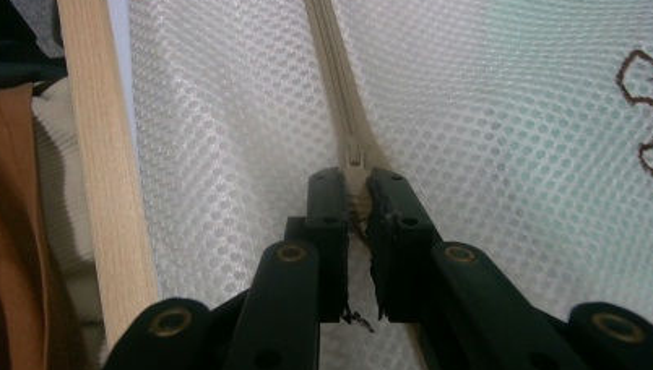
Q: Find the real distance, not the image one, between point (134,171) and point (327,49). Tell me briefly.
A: Roughly 9.0 centimeters in a straight line.
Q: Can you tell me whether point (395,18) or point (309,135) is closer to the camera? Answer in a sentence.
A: Point (309,135) sits closer.
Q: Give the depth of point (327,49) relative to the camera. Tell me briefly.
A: About 13.2 centimeters from the camera.
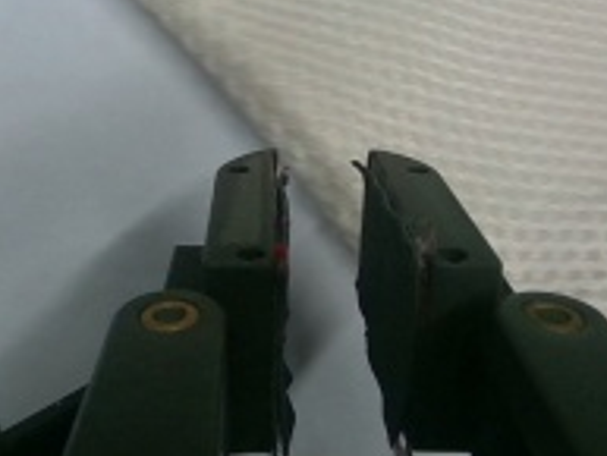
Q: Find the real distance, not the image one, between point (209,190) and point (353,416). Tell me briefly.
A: Roughly 4.8 centimeters in a straight line.
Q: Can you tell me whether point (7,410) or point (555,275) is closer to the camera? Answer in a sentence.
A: Point (7,410) sits closer.
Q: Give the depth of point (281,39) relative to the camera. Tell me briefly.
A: About 13.5 centimeters from the camera.
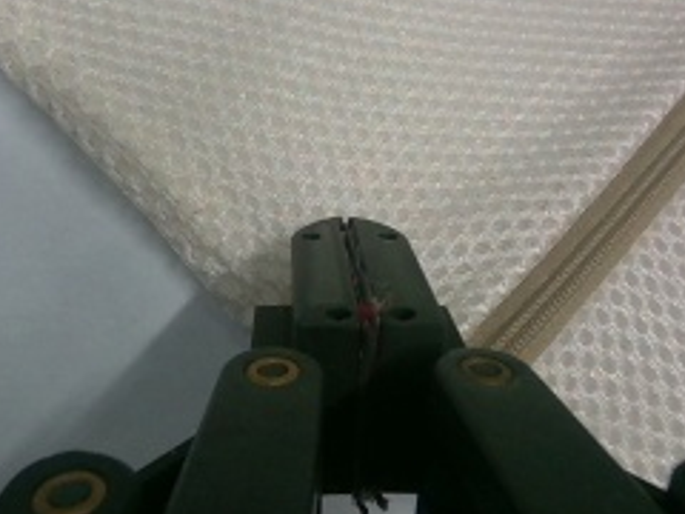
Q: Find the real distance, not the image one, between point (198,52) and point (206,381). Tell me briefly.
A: Roughly 6.2 centimeters in a straight line.
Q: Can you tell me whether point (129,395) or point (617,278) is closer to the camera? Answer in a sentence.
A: Point (129,395) sits closer.
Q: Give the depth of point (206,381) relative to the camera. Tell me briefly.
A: About 10.5 centimeters from the camera.
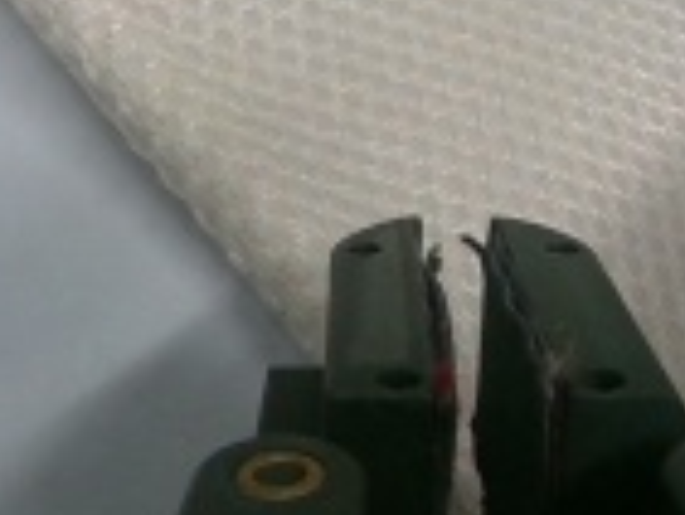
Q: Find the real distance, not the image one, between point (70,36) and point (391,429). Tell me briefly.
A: Roughly 8.3 centimeters in a straight line.
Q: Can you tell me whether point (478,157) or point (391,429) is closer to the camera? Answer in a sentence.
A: Point (391,429) sits closer.
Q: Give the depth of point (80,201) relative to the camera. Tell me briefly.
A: About 13.3 centimeters from the camera.
